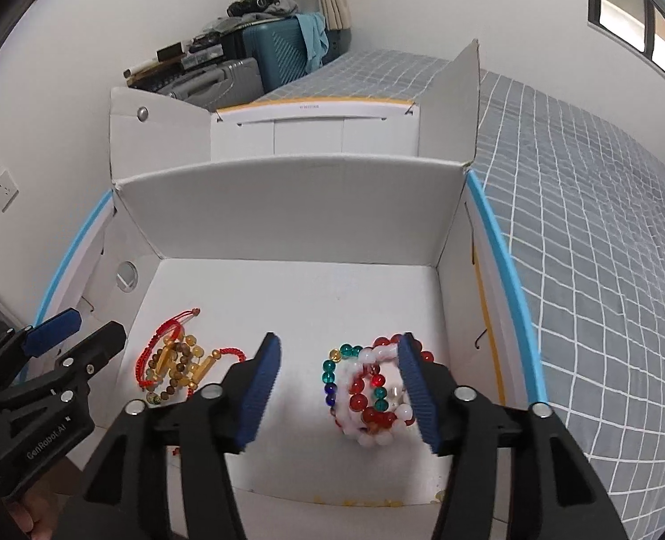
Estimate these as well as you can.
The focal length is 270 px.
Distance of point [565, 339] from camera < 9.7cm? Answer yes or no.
No.
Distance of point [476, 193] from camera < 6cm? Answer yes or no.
No.
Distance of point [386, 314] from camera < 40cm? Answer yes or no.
Yes.
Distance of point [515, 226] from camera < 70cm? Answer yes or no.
Yes.
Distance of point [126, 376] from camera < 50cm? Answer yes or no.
Yes.
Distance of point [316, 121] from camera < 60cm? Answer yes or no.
Yes.
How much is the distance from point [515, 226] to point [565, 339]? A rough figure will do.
16cm.
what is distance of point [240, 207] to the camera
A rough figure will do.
23cm.
